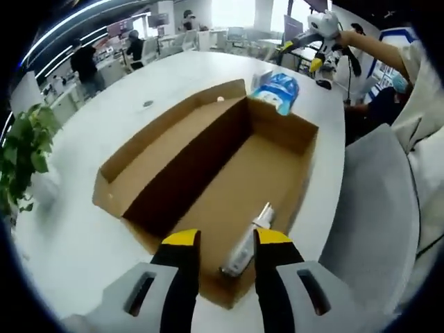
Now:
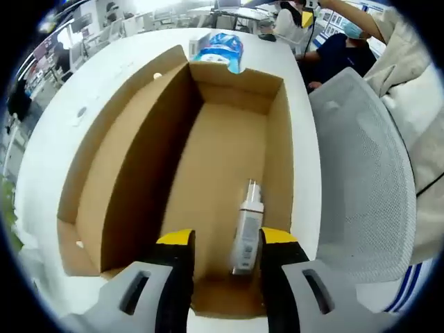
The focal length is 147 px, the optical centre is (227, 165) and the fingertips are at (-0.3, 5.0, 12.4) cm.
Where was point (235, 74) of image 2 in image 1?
[281, 115]
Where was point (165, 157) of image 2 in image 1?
[207, 167]
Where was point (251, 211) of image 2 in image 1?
[259, 226]
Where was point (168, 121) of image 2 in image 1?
[219, 139]
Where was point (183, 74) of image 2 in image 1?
[240, 105]
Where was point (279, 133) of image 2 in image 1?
[302, 173]
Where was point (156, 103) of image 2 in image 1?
[214, 122]
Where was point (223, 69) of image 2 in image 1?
[272, 109]
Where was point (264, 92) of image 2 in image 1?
[302, 136]
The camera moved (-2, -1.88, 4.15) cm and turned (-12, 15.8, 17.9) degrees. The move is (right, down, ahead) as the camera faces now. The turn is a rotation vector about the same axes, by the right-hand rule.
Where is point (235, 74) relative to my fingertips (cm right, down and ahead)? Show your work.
Same point in image 1: (281, 115)
Lens distortion: too large to triangulate
Estimated depth ≈ 19.3 cm
Right of the camera ≈ 1.2 cm
Down from the camera ≈ -13.8 cm
Offset = (right, down, depth) − fingertips = (1.2, -13.8, 19.3) − (-0.3, 5.0, 12.4) = (1.5, -18.8, 6.9) cm
Between the fingers? no
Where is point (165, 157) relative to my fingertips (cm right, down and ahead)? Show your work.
Same point in image 1: (207, 167)
Lens distortion: small
With the camera's turn undone = (207, 167) rotated by (12, -15.8, -17.9) degrees = (160, 149)
Disparity in y = 149 − 157 = -8 px, too small to triangulate
Estimated depth ≈ 18.9 cm
Right of the camera ≈ -8.5 cm
Down from the camera ≈ -1.0 cm
Offset = (right, down, depth) − fingertips = (-8.5, -1.0, 18.9) − (-0.3, 5.0, 12.4) = (-8.2, -6.0, 6.5) cm
Between the fingers? no
